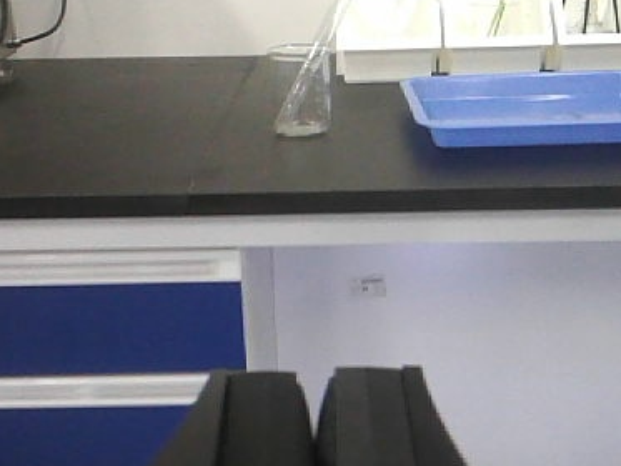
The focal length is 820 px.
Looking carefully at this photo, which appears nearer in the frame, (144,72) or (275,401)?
(275,401)

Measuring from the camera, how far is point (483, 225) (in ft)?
2.593

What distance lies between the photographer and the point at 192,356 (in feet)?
2.866

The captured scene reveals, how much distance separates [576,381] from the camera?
4.145ft

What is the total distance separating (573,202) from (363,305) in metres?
0.503

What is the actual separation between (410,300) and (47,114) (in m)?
0.577

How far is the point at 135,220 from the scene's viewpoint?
2.633 ft

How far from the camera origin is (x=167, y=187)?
80.3 cm

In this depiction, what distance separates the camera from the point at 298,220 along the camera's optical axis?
797 millimetres

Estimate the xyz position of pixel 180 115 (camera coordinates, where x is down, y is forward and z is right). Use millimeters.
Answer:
(-152, 1060, -168)

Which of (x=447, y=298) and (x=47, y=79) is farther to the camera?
(x=47, y=79)

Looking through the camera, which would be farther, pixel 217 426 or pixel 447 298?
pixel 447 298

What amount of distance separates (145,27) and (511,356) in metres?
0.841

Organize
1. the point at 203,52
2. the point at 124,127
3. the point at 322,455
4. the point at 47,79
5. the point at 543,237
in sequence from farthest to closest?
the point at 203,52, the point at 47,79, the point at 124,127, the point at 543,237, the point at 322,455

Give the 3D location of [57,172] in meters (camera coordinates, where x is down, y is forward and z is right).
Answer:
(-0.063, 0.859, -0.264)

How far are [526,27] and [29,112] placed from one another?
723 mm

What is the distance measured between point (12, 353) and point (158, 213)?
23.9 centimetres

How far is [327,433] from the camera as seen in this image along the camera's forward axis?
0.326 ft

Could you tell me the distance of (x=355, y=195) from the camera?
780 mm

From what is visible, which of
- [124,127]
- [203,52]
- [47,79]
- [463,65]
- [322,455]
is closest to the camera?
[322,455]

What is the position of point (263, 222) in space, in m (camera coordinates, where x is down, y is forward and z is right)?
(-0.010, 0.799, -0.045)

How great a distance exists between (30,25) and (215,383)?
148.2 cm

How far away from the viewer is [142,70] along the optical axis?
134.8 cm
